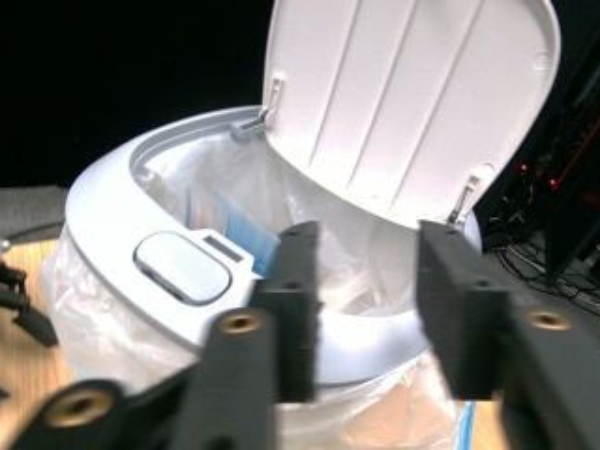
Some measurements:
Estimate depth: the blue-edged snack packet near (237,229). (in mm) 292
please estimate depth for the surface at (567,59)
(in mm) 1228
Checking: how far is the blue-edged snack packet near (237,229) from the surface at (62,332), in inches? 4.9
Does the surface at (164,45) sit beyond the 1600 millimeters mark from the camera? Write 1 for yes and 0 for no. 0
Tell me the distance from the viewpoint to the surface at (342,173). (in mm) 275
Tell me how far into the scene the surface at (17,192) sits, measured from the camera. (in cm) 135.4
